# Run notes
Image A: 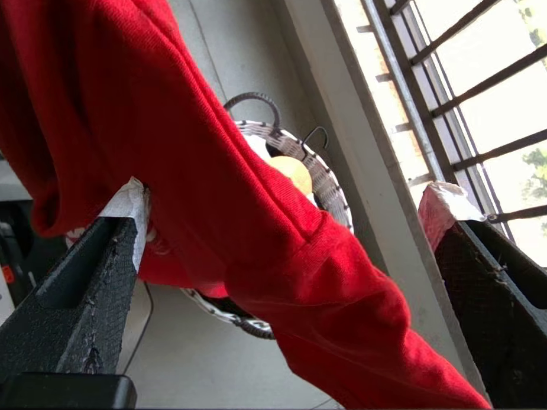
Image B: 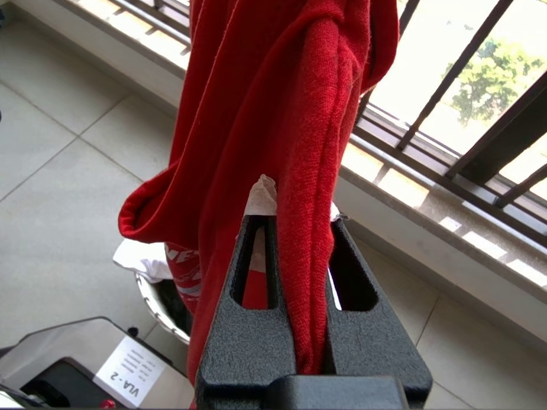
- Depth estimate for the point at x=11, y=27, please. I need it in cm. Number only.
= 143.3
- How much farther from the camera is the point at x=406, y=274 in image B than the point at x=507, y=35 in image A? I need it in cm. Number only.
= 40.8
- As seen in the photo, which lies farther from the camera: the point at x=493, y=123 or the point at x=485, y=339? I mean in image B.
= point at x=485, y=339
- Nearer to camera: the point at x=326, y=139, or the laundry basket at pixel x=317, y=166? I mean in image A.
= laundry basket at pixel x=317, y=166
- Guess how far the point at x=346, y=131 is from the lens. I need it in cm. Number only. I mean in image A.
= 103.6
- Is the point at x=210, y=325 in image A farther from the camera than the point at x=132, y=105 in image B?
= Nope
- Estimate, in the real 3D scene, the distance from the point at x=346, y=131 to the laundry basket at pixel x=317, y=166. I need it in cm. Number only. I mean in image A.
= 31.9
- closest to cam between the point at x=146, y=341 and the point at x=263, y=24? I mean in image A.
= point at x=146, y=341
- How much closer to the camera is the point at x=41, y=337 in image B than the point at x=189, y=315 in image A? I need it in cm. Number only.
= 21.3
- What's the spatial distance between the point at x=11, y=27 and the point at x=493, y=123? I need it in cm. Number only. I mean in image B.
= 167.4
